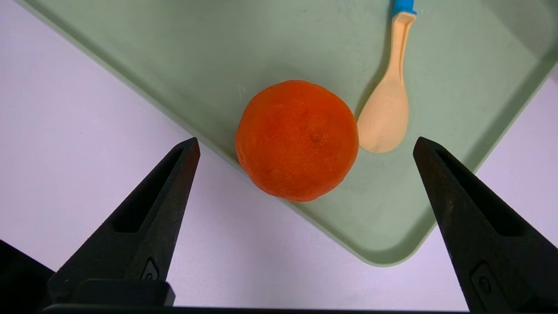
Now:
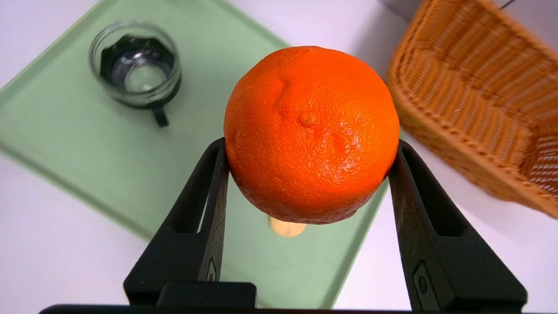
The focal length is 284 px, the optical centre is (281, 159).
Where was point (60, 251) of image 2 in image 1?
[90, 134]
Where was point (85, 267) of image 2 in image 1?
[121, 158]
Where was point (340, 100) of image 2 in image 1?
moved
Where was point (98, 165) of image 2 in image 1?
[131, 23]
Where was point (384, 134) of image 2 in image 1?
moved
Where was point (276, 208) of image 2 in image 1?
on the gripper
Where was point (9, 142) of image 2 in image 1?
out of view
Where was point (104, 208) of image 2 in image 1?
[141, 85]
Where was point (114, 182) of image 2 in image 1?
[152, 49]
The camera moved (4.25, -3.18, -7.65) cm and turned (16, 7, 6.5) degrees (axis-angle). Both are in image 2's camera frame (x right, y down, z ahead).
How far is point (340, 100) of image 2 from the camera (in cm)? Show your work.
Match in image 1: it moved, so can't triangulate
Estimated depth ~ 9.5 cm
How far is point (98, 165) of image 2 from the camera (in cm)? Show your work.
Match in image 1: (131, 23)
Lens distortion: small
Without the rotation = (131, 23) rotated by (-16, -7, -6.5) degrees = (88, 124)
Disparity in y = 124 - 165 = -41 px
Pixels from centre = 124 - 159 = -35 px
Depth = (focal length * move down - pixels from centre * move ahead) / disparity = (284 * (-3.18) - (-35) * (-7.65)) / (-41) = (-903.12 - 267.75) / (-41) = -1170.87 / (-41) = 28.6 cm
